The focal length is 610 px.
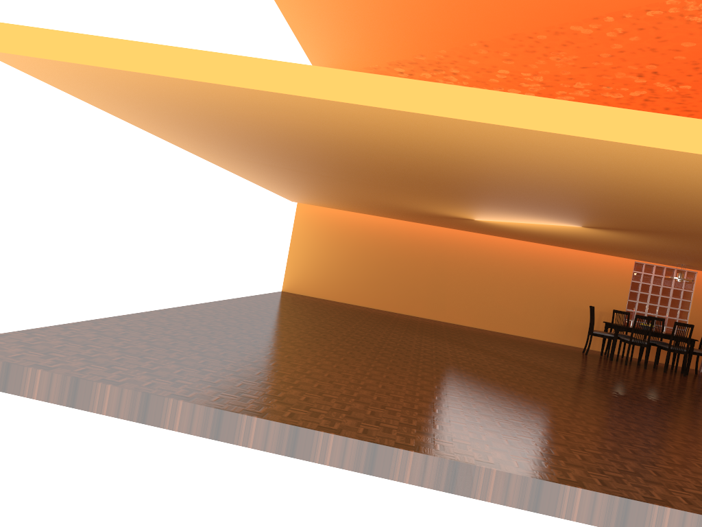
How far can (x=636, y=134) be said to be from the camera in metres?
2.99

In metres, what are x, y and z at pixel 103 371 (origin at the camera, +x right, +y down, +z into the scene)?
(-1.46, 0.64, 3.60)

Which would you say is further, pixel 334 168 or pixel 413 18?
pixel 413 18

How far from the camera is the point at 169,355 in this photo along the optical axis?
4.36 m

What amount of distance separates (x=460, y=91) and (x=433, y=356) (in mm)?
4034

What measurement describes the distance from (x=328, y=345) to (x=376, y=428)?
8.86 feet

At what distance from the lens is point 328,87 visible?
3.19 metres

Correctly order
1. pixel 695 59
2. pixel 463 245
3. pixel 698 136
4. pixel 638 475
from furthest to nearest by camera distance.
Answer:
pixel 463 245 → pixel 695 59 → pixel 638 475 → pixel 698 136

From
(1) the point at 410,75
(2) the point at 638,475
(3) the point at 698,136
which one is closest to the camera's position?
(3) the point at 698,136

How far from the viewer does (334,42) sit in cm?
961

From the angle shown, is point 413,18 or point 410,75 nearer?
point 413,18

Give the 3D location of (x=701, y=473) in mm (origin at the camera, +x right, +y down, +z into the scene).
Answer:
(2135, 1279, 3702)

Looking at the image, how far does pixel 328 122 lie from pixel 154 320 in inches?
117

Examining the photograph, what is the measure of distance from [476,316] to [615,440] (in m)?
7.16

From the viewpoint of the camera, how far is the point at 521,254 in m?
11.2

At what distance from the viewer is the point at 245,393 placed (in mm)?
3676

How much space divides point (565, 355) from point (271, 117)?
7016mm

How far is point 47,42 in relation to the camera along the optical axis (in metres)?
3.40

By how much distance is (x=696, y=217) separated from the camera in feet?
15.9

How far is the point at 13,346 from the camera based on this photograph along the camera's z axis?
382cm

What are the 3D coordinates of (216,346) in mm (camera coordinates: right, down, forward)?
(-1099, 683, 4987)

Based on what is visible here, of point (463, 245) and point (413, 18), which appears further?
point (463, 245)

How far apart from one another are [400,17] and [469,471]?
6715 mm
